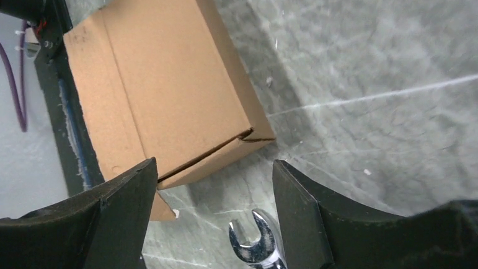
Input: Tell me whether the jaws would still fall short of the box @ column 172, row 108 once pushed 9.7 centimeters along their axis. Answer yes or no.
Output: No.
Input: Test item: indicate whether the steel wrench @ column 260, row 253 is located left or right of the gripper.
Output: For the steel wrench @ column 260, row 253, it's right.
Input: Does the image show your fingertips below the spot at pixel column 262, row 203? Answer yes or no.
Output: No.
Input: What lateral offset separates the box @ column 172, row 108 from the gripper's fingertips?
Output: 1.4 inches left, approximately.
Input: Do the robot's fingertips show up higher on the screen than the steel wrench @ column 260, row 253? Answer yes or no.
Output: Yes.
